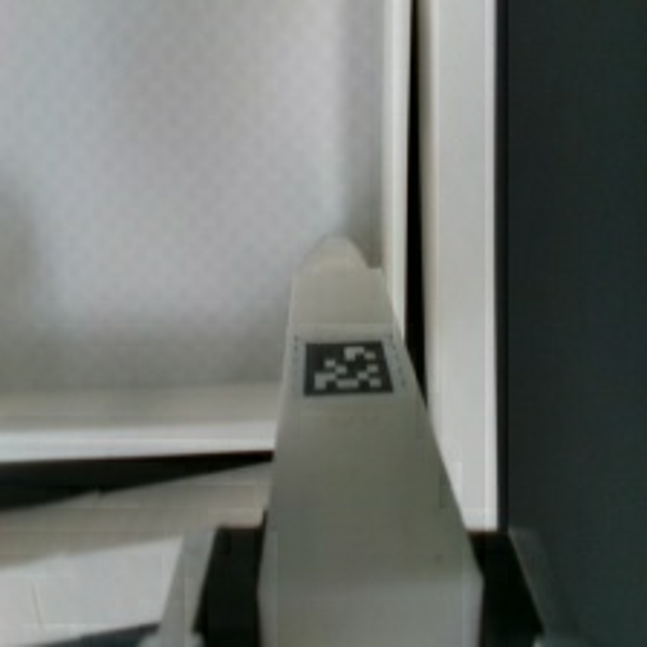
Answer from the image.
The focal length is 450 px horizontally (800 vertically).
So how far away from us is the spot at pixel (558, 527) in this picture? (in mm) Roughly is fine. 213
what depth is the spot at pixel (30, 307) at
(in mm) Roughly is fine. 198
Roughly how far is the spot at pixel (30, 307) from the spot at pixel (509, 148) in the actual scene? (in mm) Roughly is fine. 208
How far away does the spot at pixel (4, 73) sit from the point where this was shot? (in mm) Roughly is fine. 185
